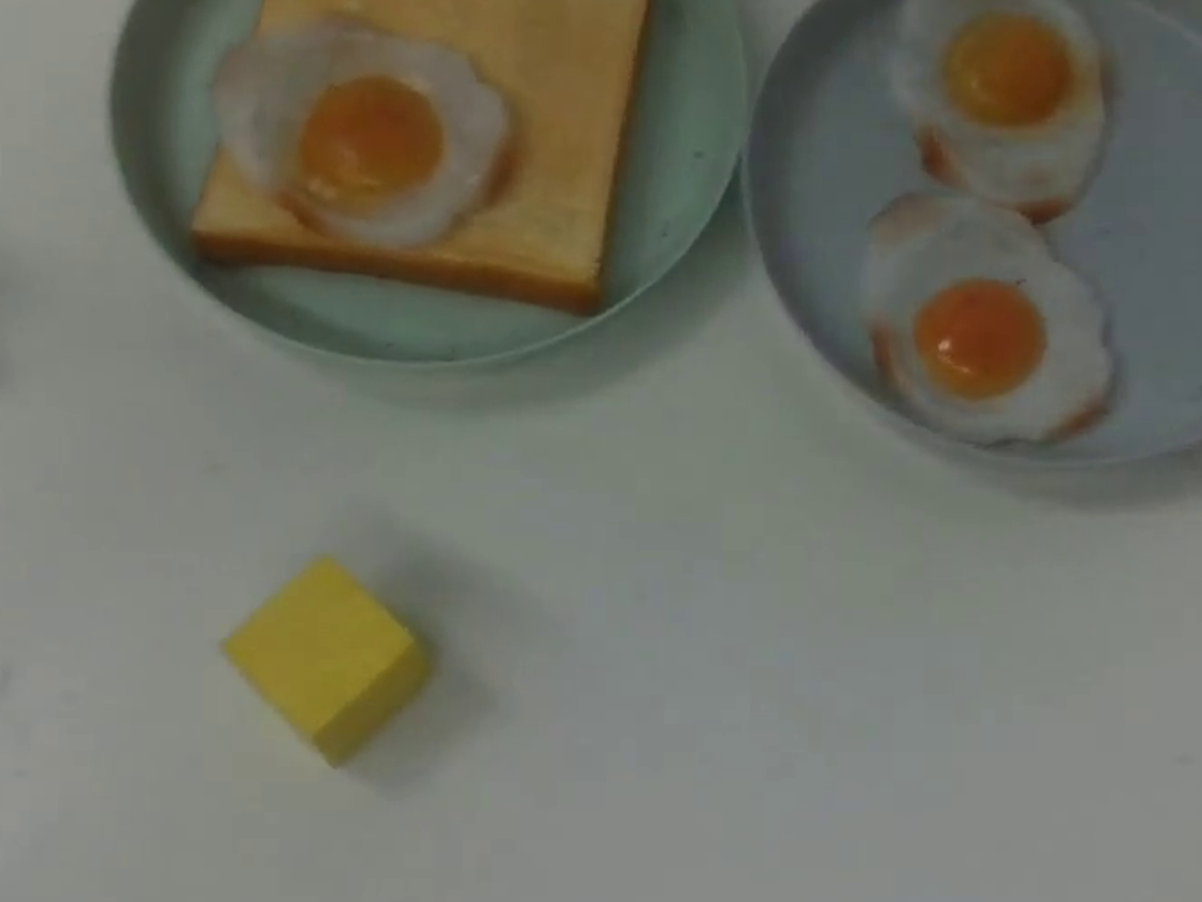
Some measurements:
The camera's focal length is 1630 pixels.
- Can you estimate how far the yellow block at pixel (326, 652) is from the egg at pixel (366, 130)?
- 15.8 cm.
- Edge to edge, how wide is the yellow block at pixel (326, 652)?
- 4.3 cm.
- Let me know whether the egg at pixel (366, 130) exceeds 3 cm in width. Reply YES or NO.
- YES.
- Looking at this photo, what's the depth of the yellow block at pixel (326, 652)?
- 41.1 cm.
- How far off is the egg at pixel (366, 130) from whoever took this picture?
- 47.2 cm.
